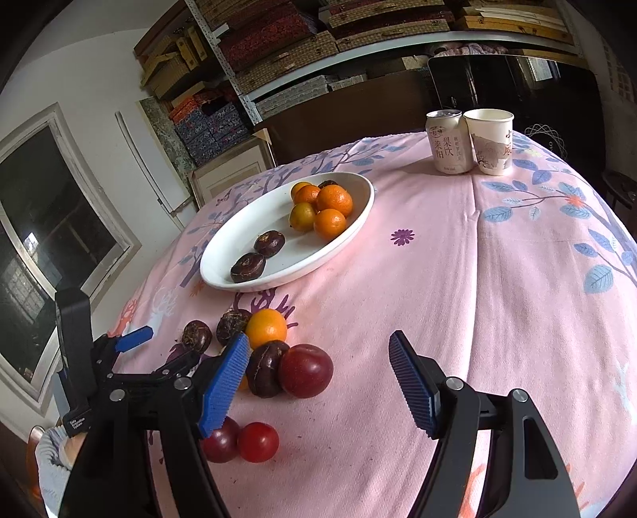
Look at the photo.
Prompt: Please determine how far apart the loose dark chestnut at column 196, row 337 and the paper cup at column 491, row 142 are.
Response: 16.5 inches

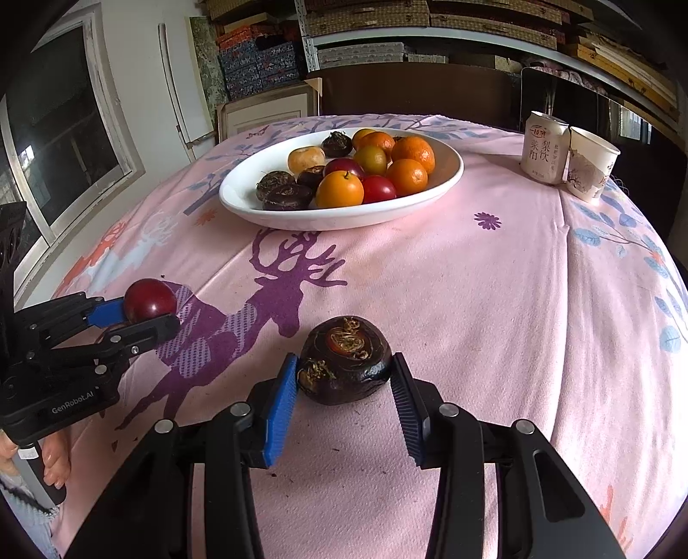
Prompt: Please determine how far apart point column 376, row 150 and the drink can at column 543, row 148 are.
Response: 8.4 inches

